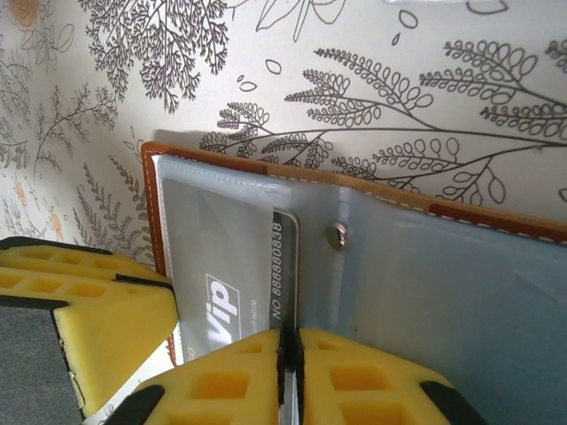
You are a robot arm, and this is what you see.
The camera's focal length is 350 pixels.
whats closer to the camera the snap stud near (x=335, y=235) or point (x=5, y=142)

The snap stud near (x=335, y=235).

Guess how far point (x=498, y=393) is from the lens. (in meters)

0.067 meters.

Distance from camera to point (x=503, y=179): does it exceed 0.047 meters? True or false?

True.

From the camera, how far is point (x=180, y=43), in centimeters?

10.8 centimeters.

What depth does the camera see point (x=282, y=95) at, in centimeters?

8.9 centimeters.

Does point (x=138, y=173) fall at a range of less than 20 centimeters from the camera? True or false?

True.

